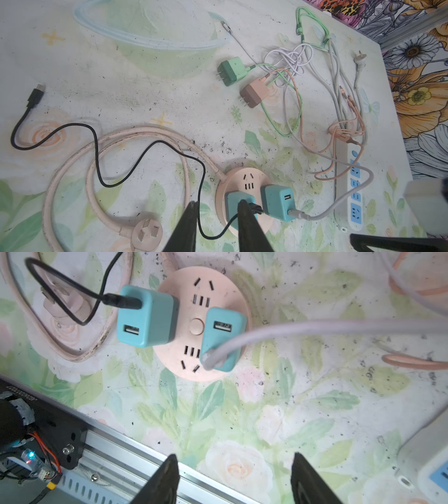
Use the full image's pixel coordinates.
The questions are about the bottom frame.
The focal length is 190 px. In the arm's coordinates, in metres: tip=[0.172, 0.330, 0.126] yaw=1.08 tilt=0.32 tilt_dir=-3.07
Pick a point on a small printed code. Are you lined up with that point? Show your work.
Small printed code: pixel (21, 394)
Going straight down, the gripper lands at: (251, 384)
Gap right in the picture ≈ -0.309 m
Gap up in the picture ≈ -0.026 m
Picture right, in the arm's axes = (cos(yaw), sin(yaw)) = (cos(1.08), sin(1.08)) = (0.471, 0.882)
Picture up, in the arm's axes = (-sin(yaw), cos(yaw)) = (-0.882, 0.471)
Move = gap right × picture right + gap up × picture up = -0.309 × (0.471, 0.882) + (-0.026) × (-0.882, 0.471) = (-0.123, -0.285) m
New position = tip + move = (0.172, 0.330) + (-0.123, -0.285) = (0.049, 0.045) m
Length of the move = √((-0.123)² + (-0.285)²) = 0.310 m
Lined up (within 0.02 m)? 0.310 ≥ 0.02, so no
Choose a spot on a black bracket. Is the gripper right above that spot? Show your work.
Black bracket: pixel (48, 423)
Going straight down, the gripper lands at: (251, 384)
Gap right in the picture ≈ -0.266 m
Gap up in the picture ≈ -0.060 m
Picture right, in the arm's axes = (cos(yaw), sin(yaw)) = (cos(1.08), sin(1.08)) = (0.471, 0.882)
Picture up, in the arm's axes = (-sin(yaw), cos(yaw)) = (-0.882, 0.471)
Move = gap right × picture right + gap up × picture up = -0.266 × (0.471, 0.882) + (-0.060) × (-0.882, 0.471) = (-0.072, -0.263) m
New position = tip + move = (0.172, 0.330) + (-0.072, -0.263) = (0.100, 0.067) m
Length of the move = √((-0.072)² + (-0.263)²) = 0.273 m
Lined up (within 0.02 m)? 0.273 ≥ 0.02, so no
